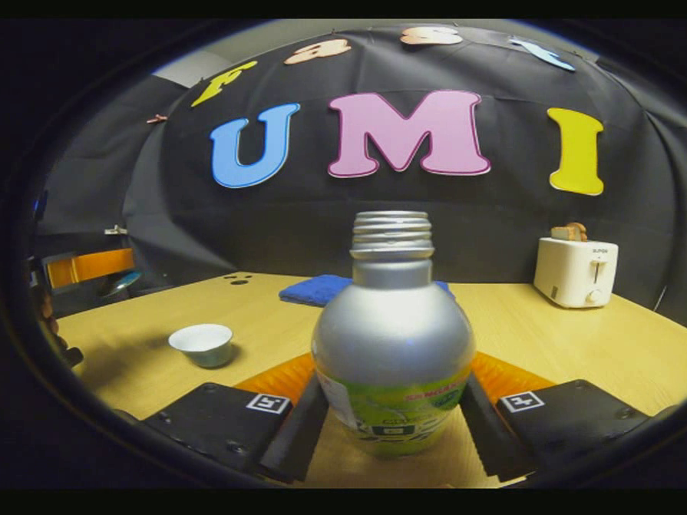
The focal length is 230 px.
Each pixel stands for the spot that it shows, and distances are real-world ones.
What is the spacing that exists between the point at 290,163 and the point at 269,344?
46.4cm

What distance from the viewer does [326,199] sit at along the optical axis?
0.54m

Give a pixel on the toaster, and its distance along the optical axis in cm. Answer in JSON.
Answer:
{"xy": [575, 271], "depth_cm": 25.3}

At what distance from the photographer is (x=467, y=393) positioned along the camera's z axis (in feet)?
0.26

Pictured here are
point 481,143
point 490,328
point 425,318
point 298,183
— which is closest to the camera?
point 425,318

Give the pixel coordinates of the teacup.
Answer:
(203, 344)

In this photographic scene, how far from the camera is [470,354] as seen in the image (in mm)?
78

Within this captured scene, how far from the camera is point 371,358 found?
2.82 inches

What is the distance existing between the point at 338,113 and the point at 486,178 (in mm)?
383

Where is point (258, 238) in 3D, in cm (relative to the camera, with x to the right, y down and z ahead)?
(-24.9, -6.5, 63.5)

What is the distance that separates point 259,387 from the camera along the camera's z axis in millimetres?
88

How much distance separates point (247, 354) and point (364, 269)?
0.25 meters

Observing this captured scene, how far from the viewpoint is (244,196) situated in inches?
23.61

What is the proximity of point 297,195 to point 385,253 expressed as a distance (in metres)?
0.52

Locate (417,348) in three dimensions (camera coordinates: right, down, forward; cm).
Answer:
(2.4, 3.5, 7.0)

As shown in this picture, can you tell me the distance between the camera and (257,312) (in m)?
0.39

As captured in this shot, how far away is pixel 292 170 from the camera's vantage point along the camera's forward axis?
531mm

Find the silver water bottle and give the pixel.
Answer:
(391, 338)

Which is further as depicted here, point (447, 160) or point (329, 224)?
point (329, 224)

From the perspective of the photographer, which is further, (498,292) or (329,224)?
(329,224)
